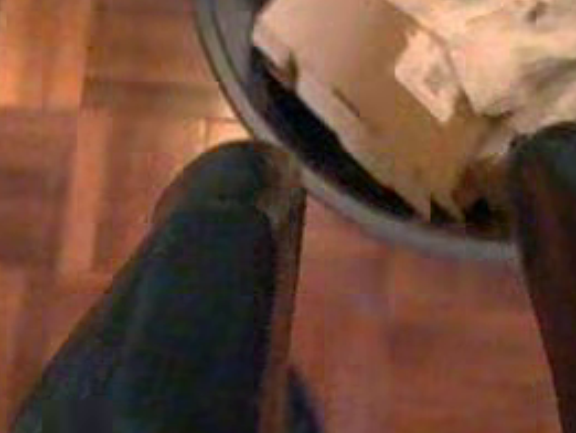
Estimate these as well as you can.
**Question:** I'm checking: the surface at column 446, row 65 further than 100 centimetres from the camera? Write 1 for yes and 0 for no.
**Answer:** 0

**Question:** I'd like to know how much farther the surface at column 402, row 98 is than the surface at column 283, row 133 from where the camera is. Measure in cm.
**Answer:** ~9.2 centimetres

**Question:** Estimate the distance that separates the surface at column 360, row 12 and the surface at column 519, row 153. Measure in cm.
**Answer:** ~44.1 centimetres

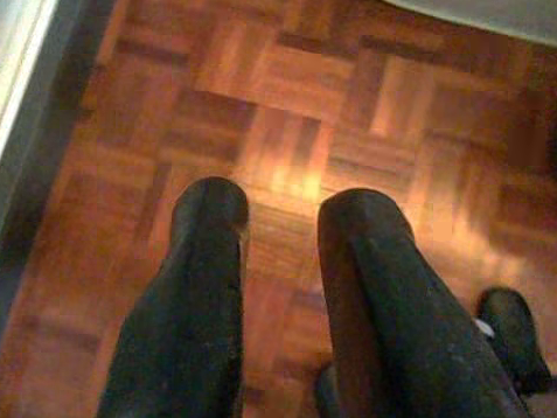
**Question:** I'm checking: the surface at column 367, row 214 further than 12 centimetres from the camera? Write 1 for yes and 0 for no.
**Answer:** 0

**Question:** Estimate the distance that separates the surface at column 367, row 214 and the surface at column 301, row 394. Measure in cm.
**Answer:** ~60.7 centimetres

